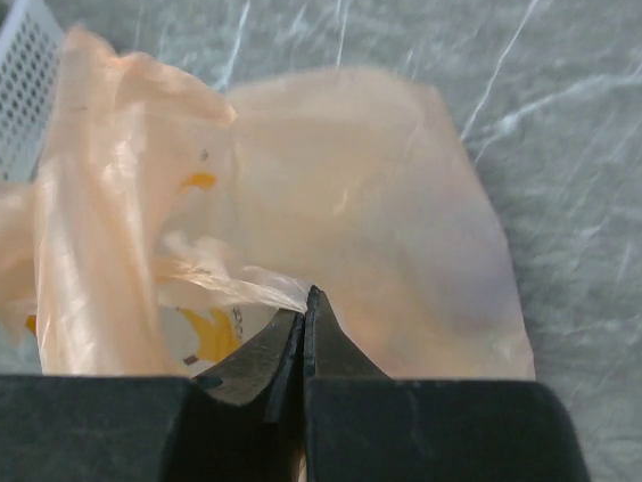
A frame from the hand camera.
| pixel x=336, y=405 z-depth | 32 millimetres |
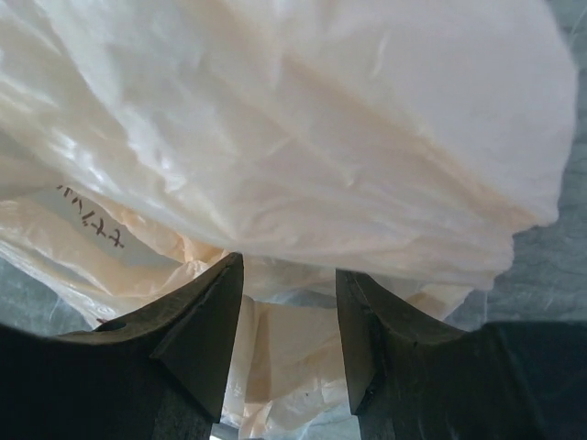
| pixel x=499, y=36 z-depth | 148 millimetres |
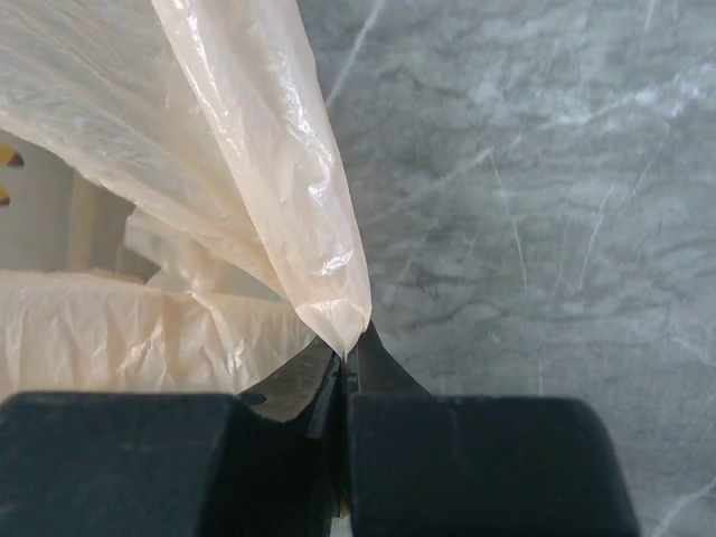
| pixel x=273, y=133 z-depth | 121 millimetres |
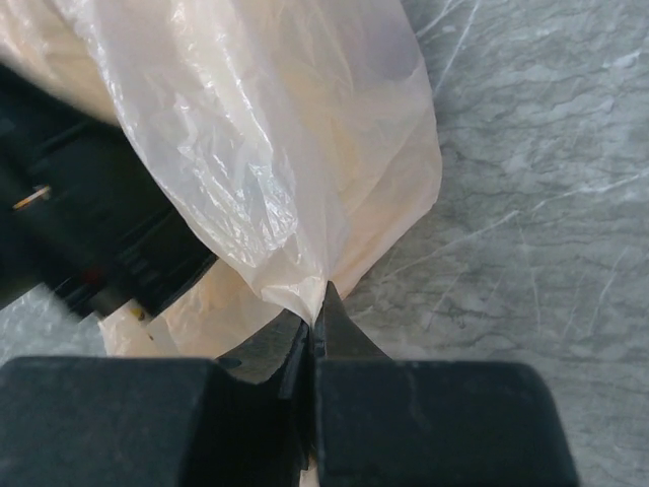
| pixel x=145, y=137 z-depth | 133 millimetres |
